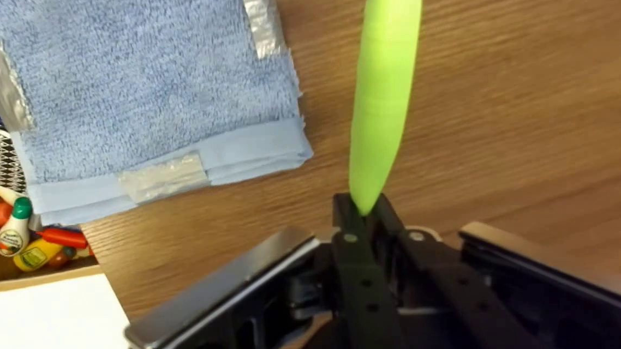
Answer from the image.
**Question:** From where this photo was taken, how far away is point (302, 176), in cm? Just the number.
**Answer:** 25.4

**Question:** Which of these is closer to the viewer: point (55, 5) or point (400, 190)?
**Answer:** point (55, 5)

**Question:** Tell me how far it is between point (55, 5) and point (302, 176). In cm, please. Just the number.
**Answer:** 16.1

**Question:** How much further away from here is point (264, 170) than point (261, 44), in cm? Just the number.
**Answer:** 3.2

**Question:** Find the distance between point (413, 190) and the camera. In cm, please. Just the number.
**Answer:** 25.9

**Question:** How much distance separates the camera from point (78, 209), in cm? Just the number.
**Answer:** 23.8

